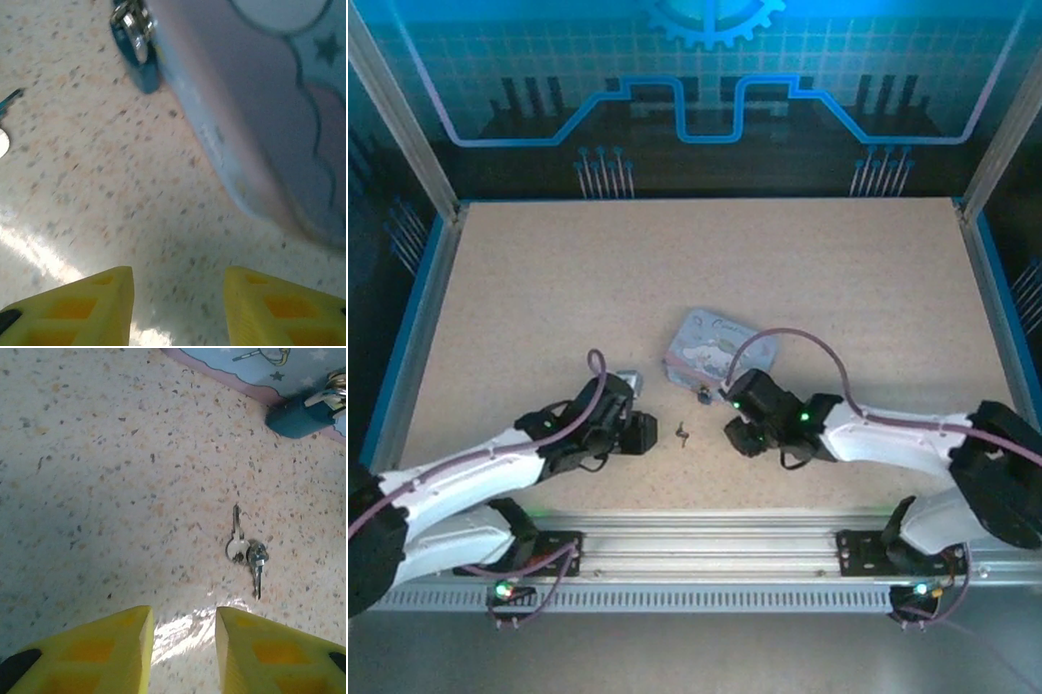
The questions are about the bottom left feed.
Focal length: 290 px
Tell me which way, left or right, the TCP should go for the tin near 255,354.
Right.
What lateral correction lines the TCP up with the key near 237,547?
Right: 3 centimetres.
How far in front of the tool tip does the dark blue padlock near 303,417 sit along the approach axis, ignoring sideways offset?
8 centimetres.
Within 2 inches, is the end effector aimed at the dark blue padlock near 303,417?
No.
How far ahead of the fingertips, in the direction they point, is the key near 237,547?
6 centimetres.
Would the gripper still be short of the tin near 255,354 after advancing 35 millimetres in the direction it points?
Yes.
